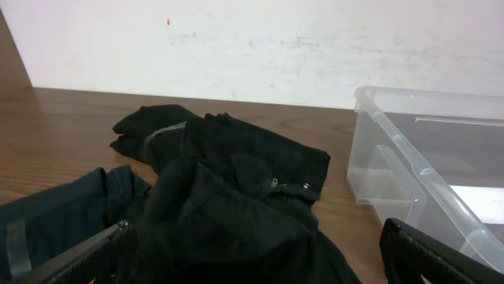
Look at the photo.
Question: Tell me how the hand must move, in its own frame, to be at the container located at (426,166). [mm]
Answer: Right: 131 mm, down: 28 mm and forward: 94 mm

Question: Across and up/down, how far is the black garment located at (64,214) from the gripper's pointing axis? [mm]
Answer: Left: 187 mm and down: 101 mm

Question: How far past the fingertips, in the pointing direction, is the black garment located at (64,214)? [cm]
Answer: Approx. 12.2 cm

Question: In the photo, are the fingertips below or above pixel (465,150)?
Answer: Below

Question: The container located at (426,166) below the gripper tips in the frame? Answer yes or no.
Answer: No

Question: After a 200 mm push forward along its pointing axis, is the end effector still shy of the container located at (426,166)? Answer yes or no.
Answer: No

